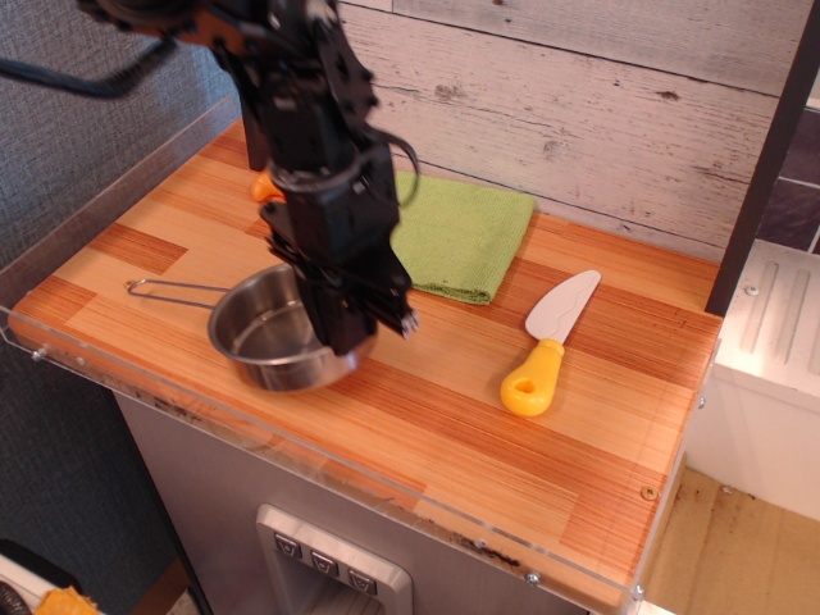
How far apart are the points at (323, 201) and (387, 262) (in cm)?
4.0
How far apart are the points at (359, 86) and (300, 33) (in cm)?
5.3
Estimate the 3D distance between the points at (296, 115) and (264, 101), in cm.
1.4
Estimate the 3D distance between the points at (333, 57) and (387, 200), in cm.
8.5
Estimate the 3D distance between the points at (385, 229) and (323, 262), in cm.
3.4
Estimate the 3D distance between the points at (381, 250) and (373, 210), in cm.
1.9
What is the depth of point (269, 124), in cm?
32.0
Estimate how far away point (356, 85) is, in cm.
32.1
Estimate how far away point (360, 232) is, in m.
0.36
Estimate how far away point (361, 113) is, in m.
0.33
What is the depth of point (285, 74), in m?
0.33
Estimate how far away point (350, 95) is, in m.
0.32
